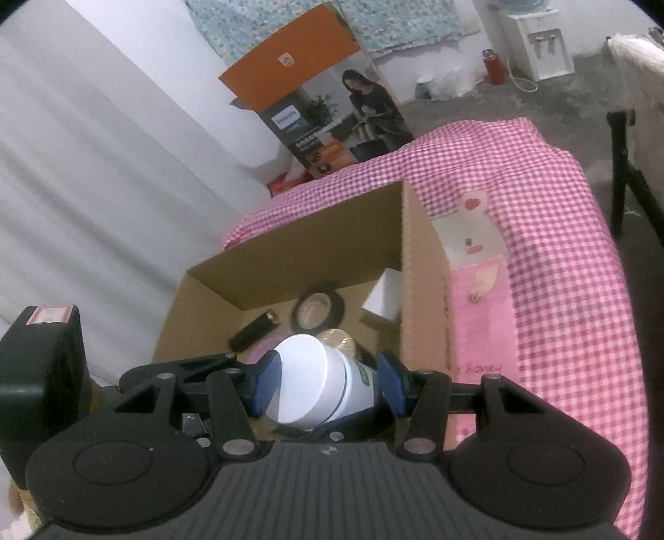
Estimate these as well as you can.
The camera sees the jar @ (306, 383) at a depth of thirteen centimetres.
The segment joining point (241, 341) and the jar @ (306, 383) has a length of twenty-eight centimetres.
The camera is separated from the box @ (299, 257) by thirty-two centimetres.
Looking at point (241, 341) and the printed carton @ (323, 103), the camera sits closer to point (241, 341).
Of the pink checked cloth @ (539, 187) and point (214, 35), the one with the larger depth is point (214, 35).
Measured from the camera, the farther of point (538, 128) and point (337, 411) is point (538, 128).
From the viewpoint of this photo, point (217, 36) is one hundred twenty-one centimetres away.
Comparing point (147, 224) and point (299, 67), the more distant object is point (147, 224).
